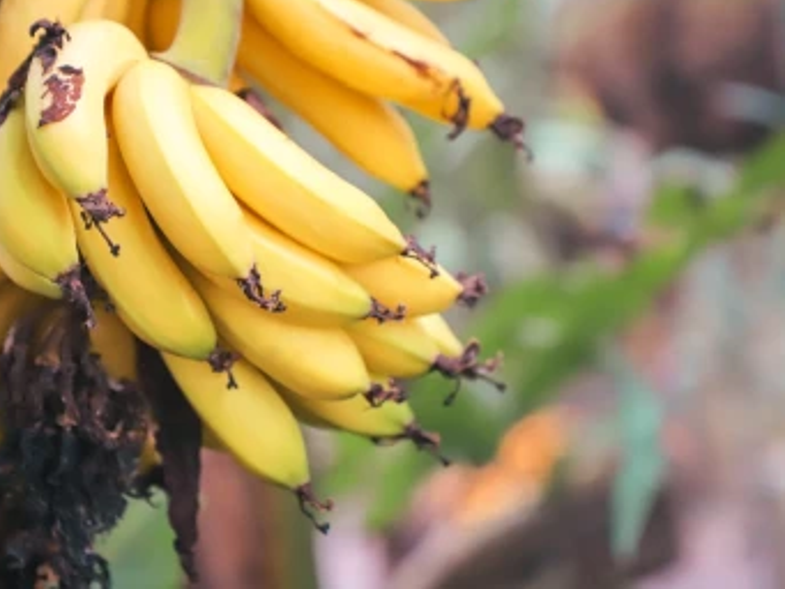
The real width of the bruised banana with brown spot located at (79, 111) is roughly 31 millimeters.
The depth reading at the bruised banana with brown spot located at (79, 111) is 698 millimeters.
